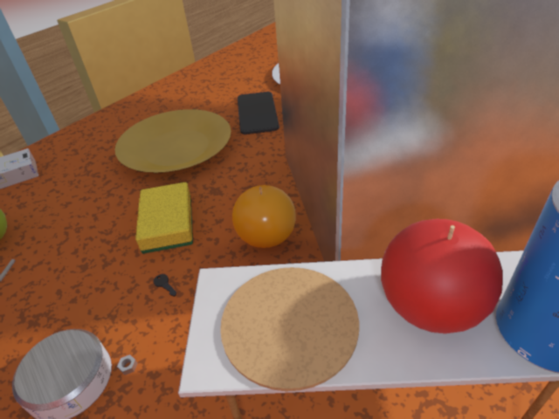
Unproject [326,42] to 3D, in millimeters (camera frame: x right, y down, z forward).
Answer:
(38, -136, 339)

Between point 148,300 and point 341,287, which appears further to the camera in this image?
point 148,300

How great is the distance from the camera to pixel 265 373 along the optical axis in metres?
0.284

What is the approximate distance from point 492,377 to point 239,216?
0.323m

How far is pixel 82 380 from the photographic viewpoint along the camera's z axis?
39.6 centimetres

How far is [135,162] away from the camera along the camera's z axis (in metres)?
0.705

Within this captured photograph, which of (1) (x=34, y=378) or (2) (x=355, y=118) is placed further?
(1) (x=34, y=378)

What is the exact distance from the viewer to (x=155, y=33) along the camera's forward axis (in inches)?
92.19

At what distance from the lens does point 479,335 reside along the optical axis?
0.976 ft

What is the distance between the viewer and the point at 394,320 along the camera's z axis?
12.26 inches

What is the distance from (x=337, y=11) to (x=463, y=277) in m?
0.200

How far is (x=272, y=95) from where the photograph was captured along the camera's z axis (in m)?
0.864

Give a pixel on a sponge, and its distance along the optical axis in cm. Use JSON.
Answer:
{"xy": [164, 218], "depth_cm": 56.9}

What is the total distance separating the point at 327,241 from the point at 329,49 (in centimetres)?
22.3

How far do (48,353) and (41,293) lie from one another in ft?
0.423

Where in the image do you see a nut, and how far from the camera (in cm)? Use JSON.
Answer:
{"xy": [126, 360], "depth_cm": 44.1}

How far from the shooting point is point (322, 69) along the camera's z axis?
0.365m

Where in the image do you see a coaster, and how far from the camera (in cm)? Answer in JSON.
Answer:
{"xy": [290, 329], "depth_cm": 30.8}

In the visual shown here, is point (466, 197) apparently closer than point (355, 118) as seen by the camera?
No

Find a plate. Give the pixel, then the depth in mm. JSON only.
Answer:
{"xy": [172, 140], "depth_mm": 767}

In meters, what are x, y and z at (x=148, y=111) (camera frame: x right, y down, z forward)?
(-0.274, -0.205, 0.869)
